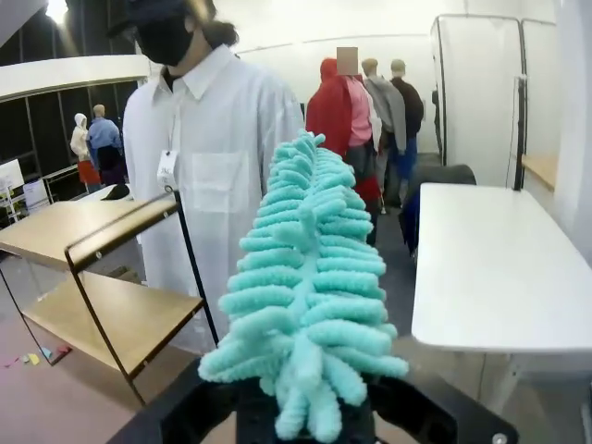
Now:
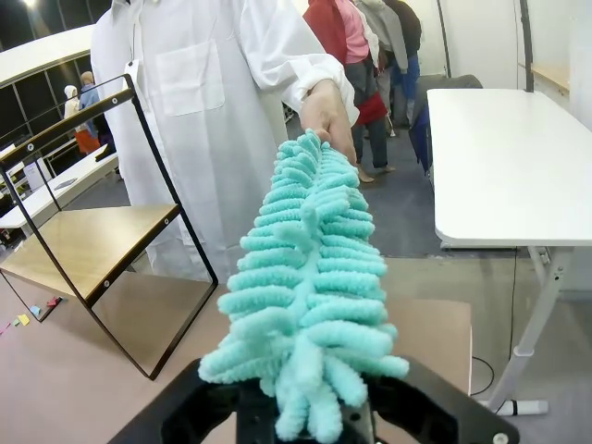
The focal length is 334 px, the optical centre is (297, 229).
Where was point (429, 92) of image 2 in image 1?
[423, 185]
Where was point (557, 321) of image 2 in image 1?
[520, 403]
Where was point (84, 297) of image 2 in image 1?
[128, 372]
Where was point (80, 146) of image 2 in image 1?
[81, 175]
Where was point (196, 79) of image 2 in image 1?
[226, 183]
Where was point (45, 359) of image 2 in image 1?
[62, 402]
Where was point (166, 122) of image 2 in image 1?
[194, 215]
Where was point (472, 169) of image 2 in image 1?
[450, 279]
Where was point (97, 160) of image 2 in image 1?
[102, 202]
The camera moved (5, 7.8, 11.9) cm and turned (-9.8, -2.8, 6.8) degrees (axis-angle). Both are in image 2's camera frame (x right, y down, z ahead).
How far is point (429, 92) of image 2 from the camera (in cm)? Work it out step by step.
In image 1: (423, 185)
Lens distortion: too large to triangulate
Estimated depth ≈ 129.3 cm
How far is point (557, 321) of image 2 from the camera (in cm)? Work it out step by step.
In image 1: (520, 403)
Lens distortion: too large to triangulate
Estimated depth ≈ 106.9 cm
